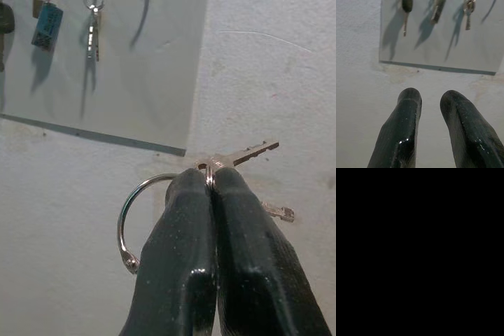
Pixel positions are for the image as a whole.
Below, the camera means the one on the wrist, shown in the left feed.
From where the picture was taken, the surface at (312, 110) is about 31.4 cm away.
Between the surface at (77, 238) and the surface at (287, 199), the one more in the foreground is the surface at (287, 199).
The camera's distance to the surface at (210, 135) comes out to 35.2 cm.
Comparing the surface at (113, 292) with the surface at (131, 97), the object at greater depth is the surface at (113, 292).
The picture puts the surface at (41, 265) at a depth of 51.9 cm.
